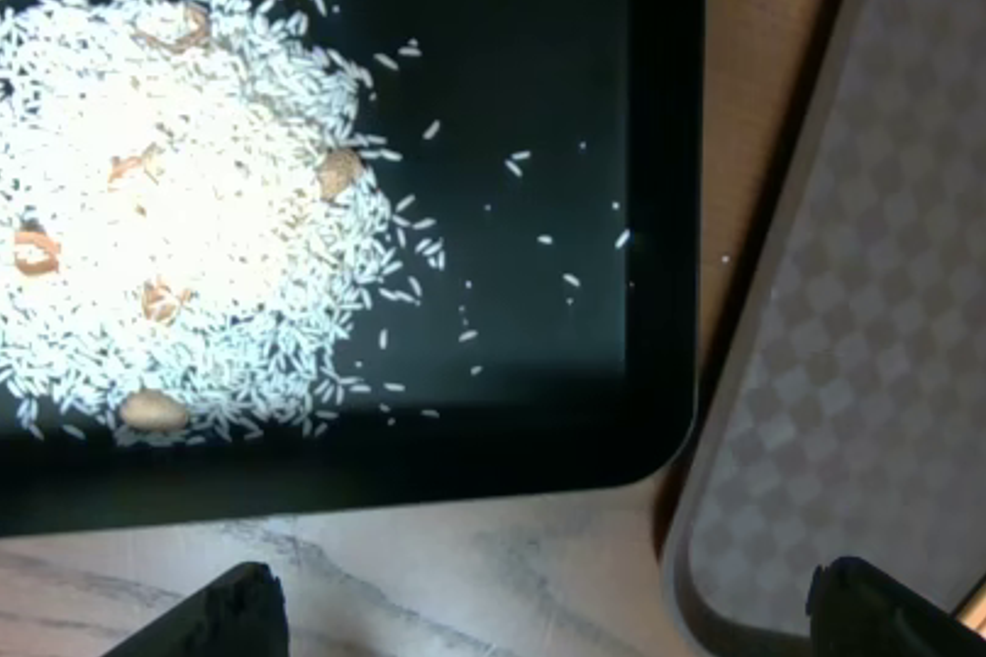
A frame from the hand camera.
how far is the black tray at <550, 10> in front of gripper along the direction its pointing
[m] Answer in a sentence.
Answer:
The along-axis distance from the fingertips to the black tray at <550, 10> works out to 0.191 meters.
by how far is the black tray at <550, 10> above or below the gripper axis in the wrist cam image
[m] Answer in a sentence.
Answer:
The tool-frame vertical offset from the gripper line to the black tray at <550, 10> comes out to 0.051 meters up.
